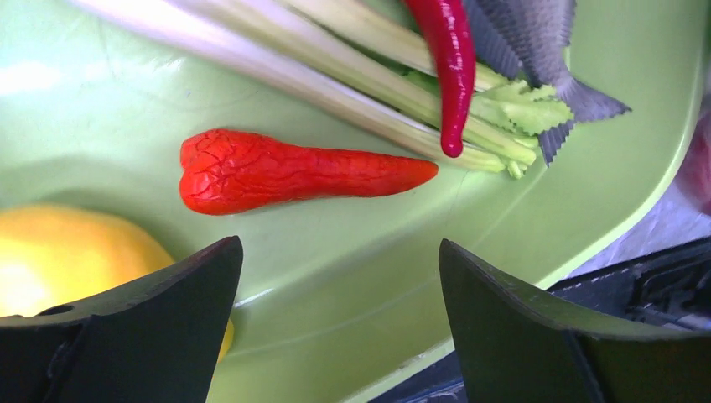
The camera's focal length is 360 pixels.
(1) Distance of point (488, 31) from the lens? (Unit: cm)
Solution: 18.5
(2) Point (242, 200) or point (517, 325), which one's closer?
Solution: point (517, 325)
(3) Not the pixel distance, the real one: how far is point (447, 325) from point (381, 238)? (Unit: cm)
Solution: 7.2
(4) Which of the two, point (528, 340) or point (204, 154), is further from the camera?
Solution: point (204, 154)
